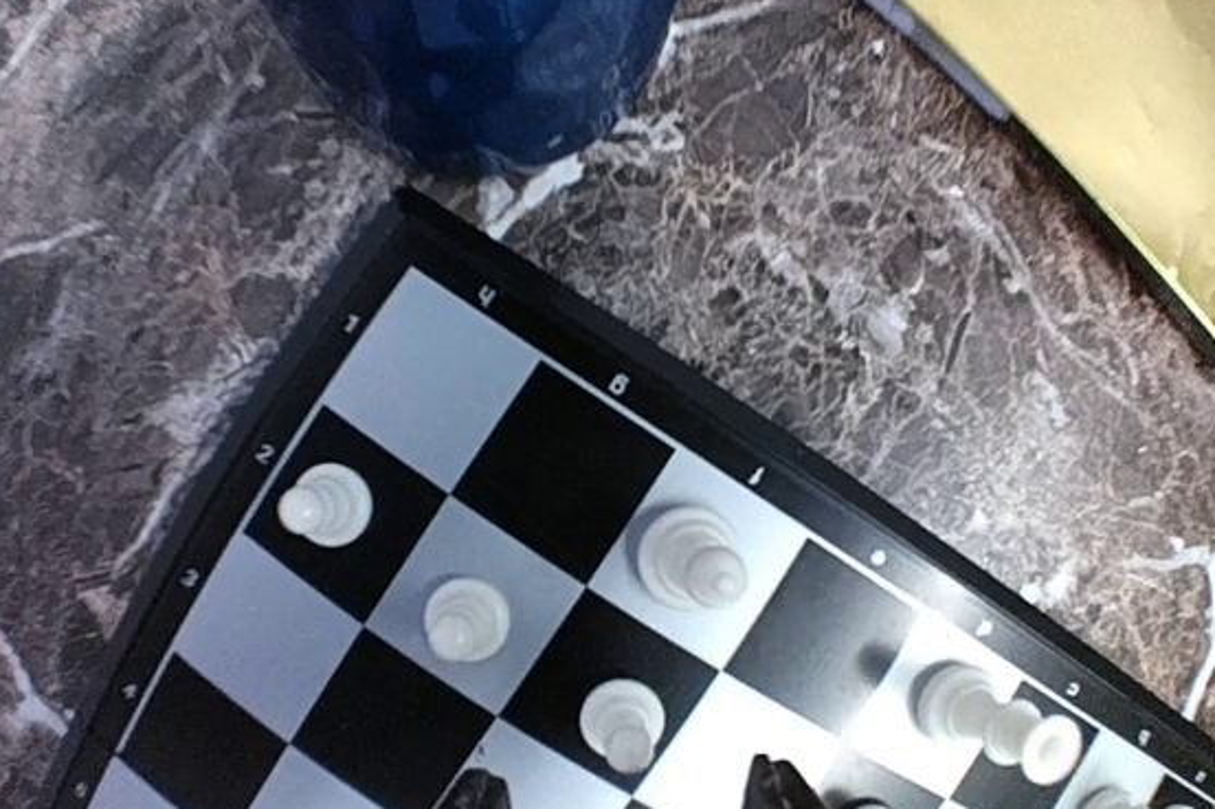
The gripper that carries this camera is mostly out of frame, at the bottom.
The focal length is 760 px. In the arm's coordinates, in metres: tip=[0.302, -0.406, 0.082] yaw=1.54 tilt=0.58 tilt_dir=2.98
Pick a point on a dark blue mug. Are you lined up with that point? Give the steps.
Dark blue mug: at (482, 12)
Going straight down, the gripper lands at: (610, 719)
Error right in the picture ≈ -0.020 m
Error up in the picture ≈ 0.108 m
Picture right, in the arm's axes = (cos(yaw), sin(yaw)) = (cos(1.54), sin(1.54)) = (0.031, 1.000)
Picture up, in the arm's axes = (-sin(yaw), cos(yaw)) = (-1.000, 0.031)
Move = error right × picture right + error up × picture up = -0.020 × (0.031, 1.000) + 0.108 × (-1.000, 0.031) = (-0.109, -0.017) m
Goal = tip + move = (0.302, -0.406) + (-0.109, -0.017) = (0.193, -0.423) m
Distance to move = √((-0.109)² + (-0.017)²) = 0.110 m
Lined up (within 0.02 m)? 0.110 ≥ 0.02, so no
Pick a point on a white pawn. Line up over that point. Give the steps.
White pawn: at (326, 506)
Going straight down, the gripper lands at: (610, 719)
Error right in the picture ≈ -0.053 m
Error up in the picture ≈ 0.040 m
Picture right, in the arm's axes = (cos(yaw), sin(yaw)) = (cos(1.54), sin(1.54)) = (0.031, 1.000)
Picture up, in the arm's axes = (-sin(yaw), cos(yaw)) = (-1.000, 0.031)
Move = error right × picture right + error up × picture up = -0.053 × (0.031, 1.000) + 0.040 × (-1.000, 0.031) = (-0.042, -0.052) m
Goal = tip + move = (0.302, -0.406) + (-0.042, -0.052) = (0.260, -0.458) m
Distance to move = √((-0.042)² + (-0.052)²) = 0.067 m
Already lined up (within 0.02 m)? 0.067 ≥ 0.02, so no
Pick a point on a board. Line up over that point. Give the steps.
Board: at (275, 726)
Going straight down, the gripper lands at: (610, 719)
Error right in the picture ≈ -0.069 m
Error up in the picture ≈ -0.005 m
Picture right, in the arm's axes = (cos(yaw), sin(yaw)) = (cos(1.54), sin(1.54)) = (0.031, 1.000)
Picture up, in the arm's axes = (-sin(yaw), cos(yaw)) = (-1.000, 0.031)
Move = error right × picture right + error up × picture up = -0.069 × (0.031, 1.000) + (-0.005) × (-1.000, 0.031) = (0.003, -0.069) m
Goal = tip + move = (0.302, -0.406) + (0.003, -0.069) = (0.305, -0.475) m
Distance to move = √(0.003² + (-0.069)²) = 0.069 m
Already lined up (within 0.02 m)? 0.069 ≥ 0.02, so no
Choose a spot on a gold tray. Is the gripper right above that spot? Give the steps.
Gold tray: at (1106, 5)
Going straight down, the gripper lands at: (610, 719)
Error right in the picture ≈ 0.164 m
Error up in the picture ≈ 0.191 m
Picture right, in the arm's axes = (cos(yaw), sin(yaw)) = (cos(1.54), sin(1.54)) = (0.031, 1.000)
Picture up, in the arm's axes = (-sin(yaw), cos(yaw)) = (-1.000, 0.031)
Move = error right × picture right + error up × picture up = 0.164 × (0.031, 1.000) + 0.191 × (-1.000, 0.031) = (-0.186, 0.170) m
Goal = tip + move = (0.302, -0.406) + (-0.186, 0.170) = (0.116, -0.236) m
Distance to move = √((-0.186)² + 0.170²) = 0.252 m
Lined up (within 0.02 m)? 0.252 ≥ 0.02, so no
